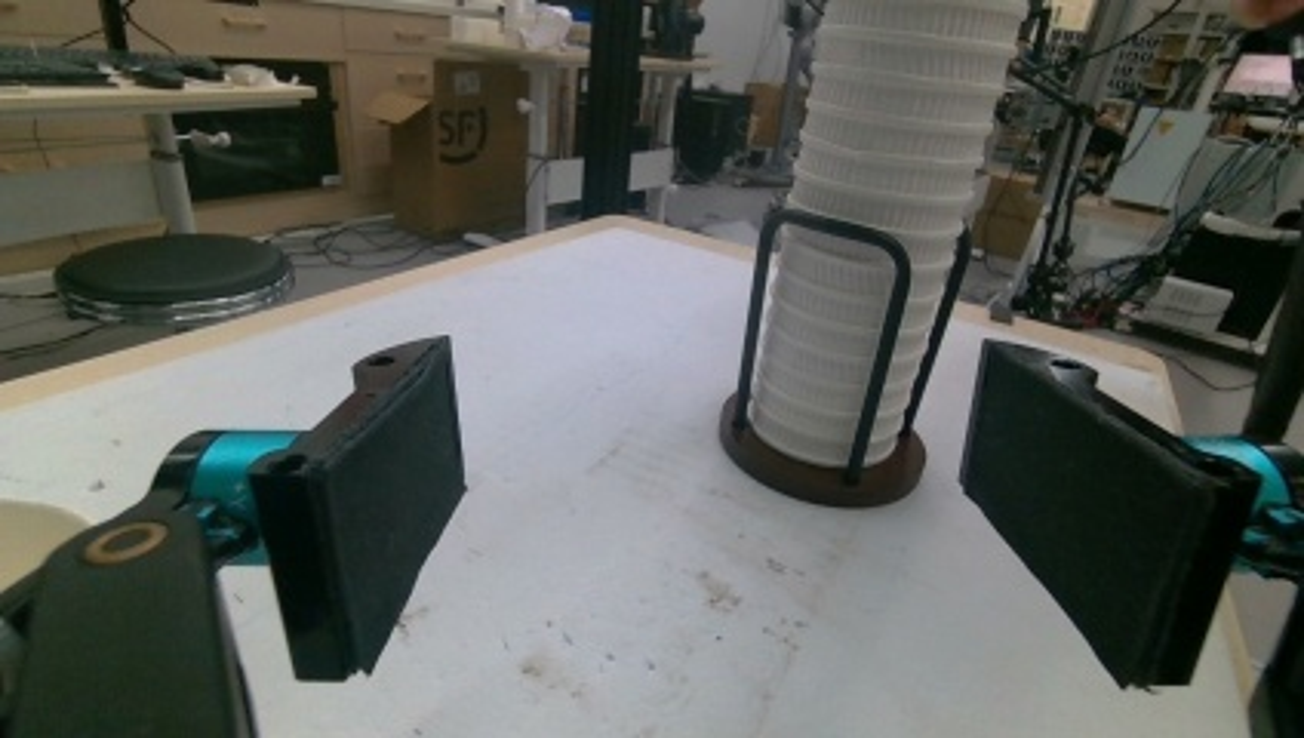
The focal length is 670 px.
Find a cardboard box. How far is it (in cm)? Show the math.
Position in the image: (459, 130)
Edge pixels: (449, 63), (449, 235)
Size in pixels = 235 - 63 = 172 px
Real size: about 61.4 cm
Depth = focal length * real size / size in pixels = 670 * 61.4 / 172 = 239.2 cm
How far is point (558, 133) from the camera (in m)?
2.420
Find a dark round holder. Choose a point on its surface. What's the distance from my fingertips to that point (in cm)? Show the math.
Where the fingertips would meet: pixel (709, 412), depth: about 11.4 cm
Dark round holder: pixel (856, 484), depth: about 31.2 cm
Ahead = object depth - fingertip depth = 31.2 - 11.4 = 19.8 cm
Right of the fingertips: about 8.6 cm
Down from the fingertips: about 4.7 cm
Total distance = sqrt(ahead^2 + right^2 + down^2) = sqrt(19.8^2 + 8.6^2 + 4.7^2) = 22.1 cm
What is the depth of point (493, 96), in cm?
248.7
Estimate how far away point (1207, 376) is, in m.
2.230
